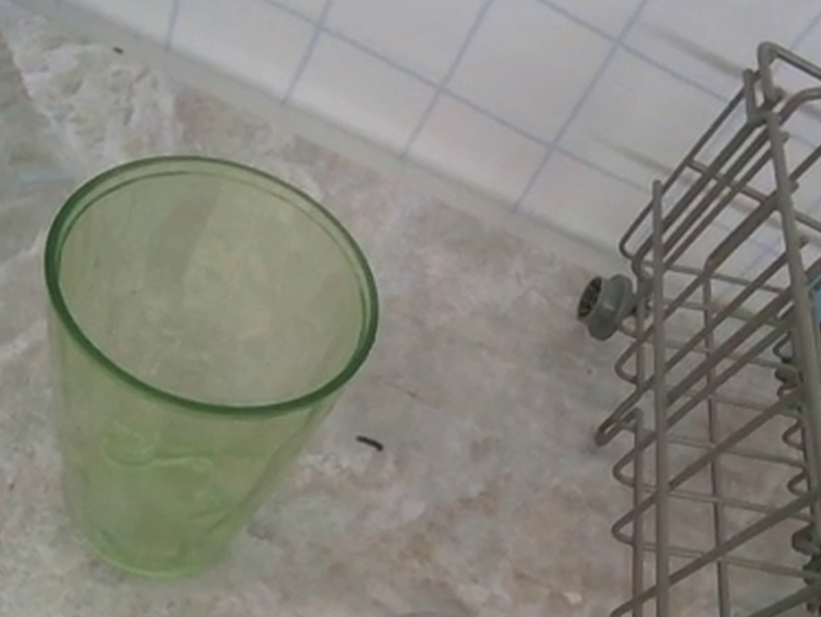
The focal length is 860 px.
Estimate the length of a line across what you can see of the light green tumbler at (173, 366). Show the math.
True size: about 7.8 cm
Opposite edges: (55, 376), (368, 351)
Apparent size = sqrt((368 - 55)^2 + (376 - 351)^2) = 314 px
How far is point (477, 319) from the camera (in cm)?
44.7
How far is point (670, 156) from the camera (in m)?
0.491
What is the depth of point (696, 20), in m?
0.427
